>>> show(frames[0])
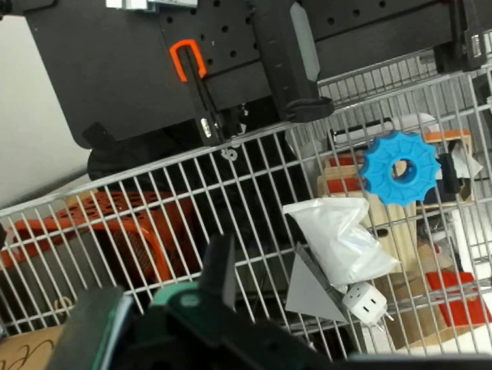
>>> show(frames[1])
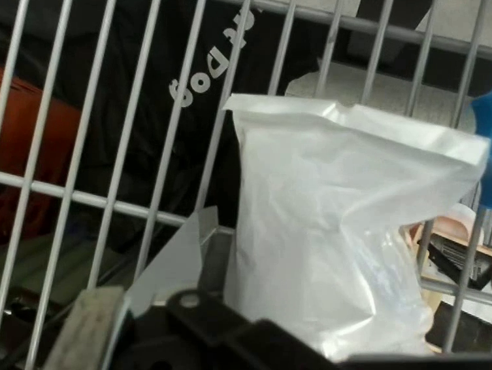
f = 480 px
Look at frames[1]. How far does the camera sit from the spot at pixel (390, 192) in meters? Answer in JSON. {"value_m": 0.182}
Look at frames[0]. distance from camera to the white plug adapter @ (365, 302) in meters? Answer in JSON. {"value_m": 0.578}
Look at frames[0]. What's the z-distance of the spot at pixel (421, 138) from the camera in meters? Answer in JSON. {"value_m": 0.508}
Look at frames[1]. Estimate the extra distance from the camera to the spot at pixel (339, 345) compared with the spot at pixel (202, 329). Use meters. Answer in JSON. {"value_m": 0.076}
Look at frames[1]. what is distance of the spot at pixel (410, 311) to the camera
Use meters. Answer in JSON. {"value_m": 0.182}
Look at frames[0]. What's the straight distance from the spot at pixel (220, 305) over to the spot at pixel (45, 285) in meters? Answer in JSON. {"value_m": 0.771}
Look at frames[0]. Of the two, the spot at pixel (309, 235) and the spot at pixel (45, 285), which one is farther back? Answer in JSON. {"value": "spot at pixel (45, 285)"}
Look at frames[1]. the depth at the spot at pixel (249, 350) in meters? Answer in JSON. {"value_m": 0.090}
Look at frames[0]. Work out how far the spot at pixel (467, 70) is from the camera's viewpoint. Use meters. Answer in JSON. {"value_m": 0.459}
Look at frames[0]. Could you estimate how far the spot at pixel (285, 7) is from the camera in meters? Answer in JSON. {"value_m": 0.454}
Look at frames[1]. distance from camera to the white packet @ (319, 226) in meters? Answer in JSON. {"value_m": 0.186}
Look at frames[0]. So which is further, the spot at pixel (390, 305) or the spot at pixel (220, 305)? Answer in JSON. {"value": "spot at pixel (390, 305)"}
